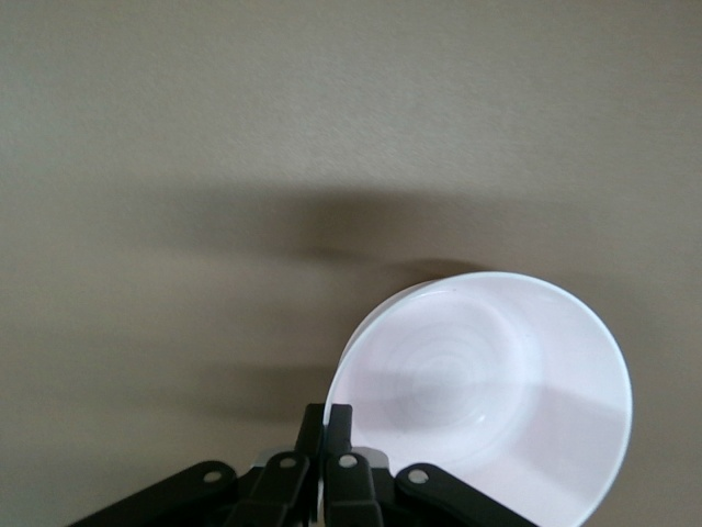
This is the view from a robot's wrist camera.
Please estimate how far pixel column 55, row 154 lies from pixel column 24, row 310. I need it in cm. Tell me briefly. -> ~7.8 centimeters
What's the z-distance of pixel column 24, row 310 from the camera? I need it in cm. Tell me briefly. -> About 20.5 centimeters from the camera.
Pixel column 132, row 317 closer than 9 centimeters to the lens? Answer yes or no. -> no
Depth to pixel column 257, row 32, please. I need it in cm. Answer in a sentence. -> It's roughly 17.6 centimeters from the lens.
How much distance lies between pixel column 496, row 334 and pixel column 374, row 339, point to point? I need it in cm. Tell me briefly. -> Roughly 5.5 centimeters in a straight line.
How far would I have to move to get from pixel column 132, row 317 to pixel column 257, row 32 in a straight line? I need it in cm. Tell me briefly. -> ~14.2 centimeters
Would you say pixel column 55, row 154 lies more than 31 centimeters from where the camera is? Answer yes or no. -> no
